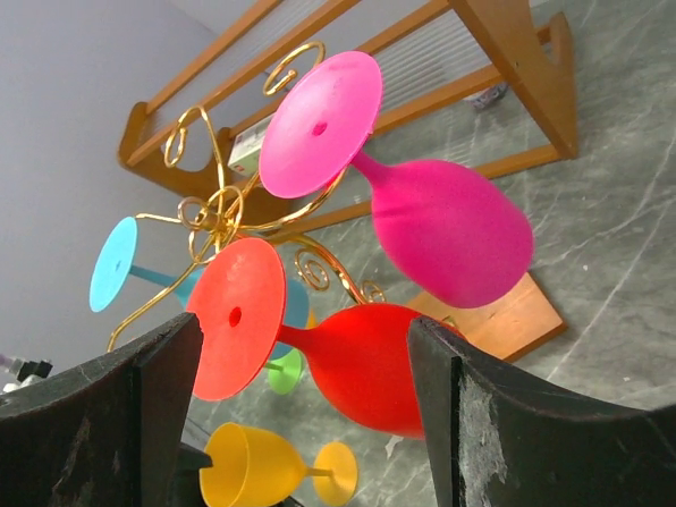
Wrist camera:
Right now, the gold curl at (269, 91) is 19 cm from the gripper tips.
